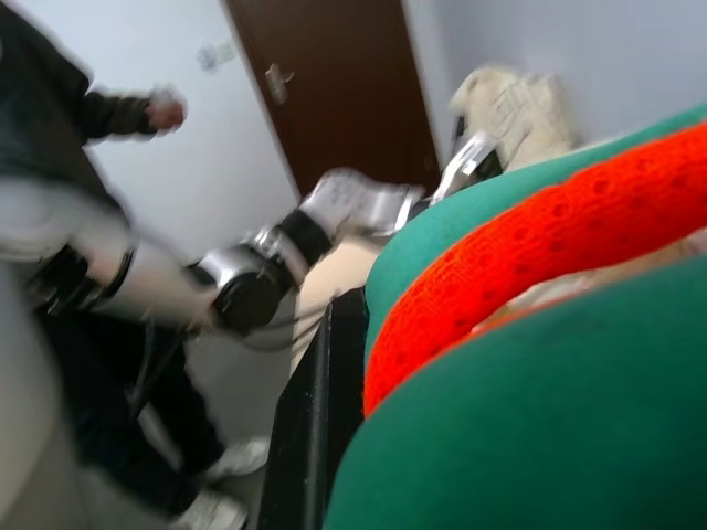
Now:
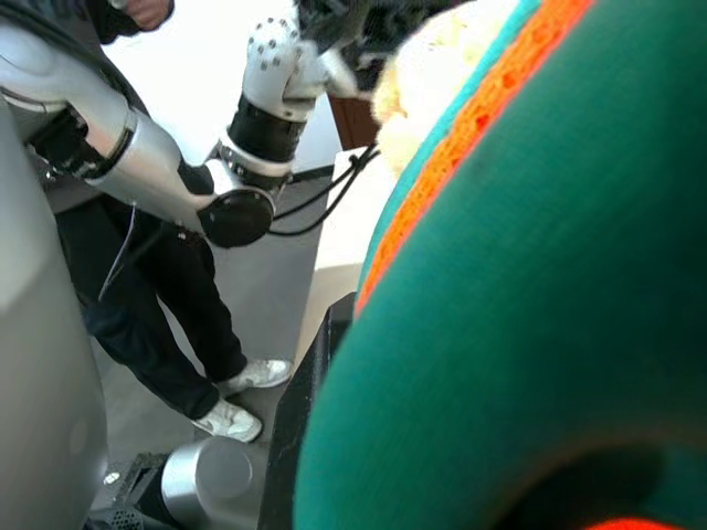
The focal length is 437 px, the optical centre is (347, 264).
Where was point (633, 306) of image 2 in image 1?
out of view
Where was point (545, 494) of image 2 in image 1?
out of view
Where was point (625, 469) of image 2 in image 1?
out of view
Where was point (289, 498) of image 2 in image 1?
on the gripper
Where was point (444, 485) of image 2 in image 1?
out of view
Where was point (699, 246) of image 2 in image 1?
out of view
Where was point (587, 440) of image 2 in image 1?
out of view
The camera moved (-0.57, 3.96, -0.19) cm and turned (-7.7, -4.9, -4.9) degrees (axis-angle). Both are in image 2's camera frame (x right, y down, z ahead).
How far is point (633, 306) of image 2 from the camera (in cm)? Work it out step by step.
In image 1: out of view, so can't triangulate
Depth ≈ 5.1 cm
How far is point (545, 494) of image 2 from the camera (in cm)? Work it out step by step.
In image 1: out of view, so can't triangulate
Depth ≈ 6.4 cm
